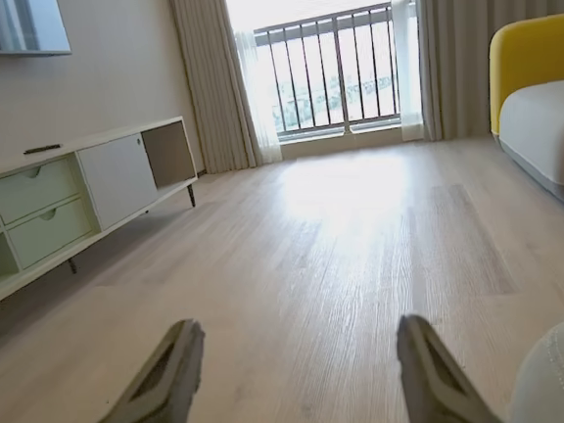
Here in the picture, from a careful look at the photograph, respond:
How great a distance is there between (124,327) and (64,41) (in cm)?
154.4

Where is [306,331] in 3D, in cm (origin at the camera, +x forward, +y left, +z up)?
(119.4, -6.2, -30.1)

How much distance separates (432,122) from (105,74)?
7.024 ft

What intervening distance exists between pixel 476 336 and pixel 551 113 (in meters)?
1.065

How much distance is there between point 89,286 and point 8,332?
0.334 m

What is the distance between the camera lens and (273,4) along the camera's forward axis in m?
3.685

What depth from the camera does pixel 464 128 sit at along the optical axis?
3.436 m

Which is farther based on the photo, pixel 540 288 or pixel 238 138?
pixel 238 138

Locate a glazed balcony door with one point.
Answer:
(326, 28)

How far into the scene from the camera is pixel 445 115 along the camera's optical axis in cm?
344.5

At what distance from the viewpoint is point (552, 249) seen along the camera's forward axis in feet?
4.525

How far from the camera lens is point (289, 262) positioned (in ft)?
5.486

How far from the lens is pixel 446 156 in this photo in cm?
285.2

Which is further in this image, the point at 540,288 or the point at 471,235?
the point at 471,235

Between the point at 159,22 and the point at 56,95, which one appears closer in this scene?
the point at 56,95

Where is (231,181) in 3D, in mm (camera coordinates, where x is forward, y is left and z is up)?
(3275, 333, 190)

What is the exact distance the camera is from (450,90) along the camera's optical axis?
340.4cm

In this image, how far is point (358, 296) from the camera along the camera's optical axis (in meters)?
1.327
